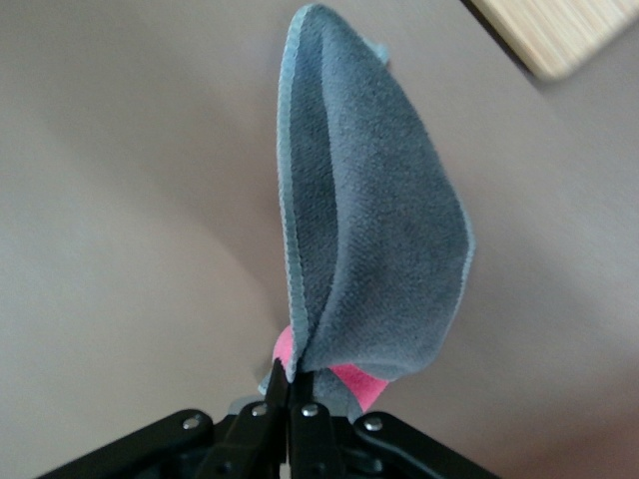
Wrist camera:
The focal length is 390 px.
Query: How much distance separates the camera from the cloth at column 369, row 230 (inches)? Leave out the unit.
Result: 6.0
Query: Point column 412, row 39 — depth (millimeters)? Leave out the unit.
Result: 167
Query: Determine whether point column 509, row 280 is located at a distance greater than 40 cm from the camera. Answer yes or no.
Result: no
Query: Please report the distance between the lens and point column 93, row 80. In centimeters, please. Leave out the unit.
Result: 20.4
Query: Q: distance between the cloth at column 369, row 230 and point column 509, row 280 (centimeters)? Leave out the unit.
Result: 9.4
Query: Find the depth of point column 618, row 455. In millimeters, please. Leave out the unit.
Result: 224
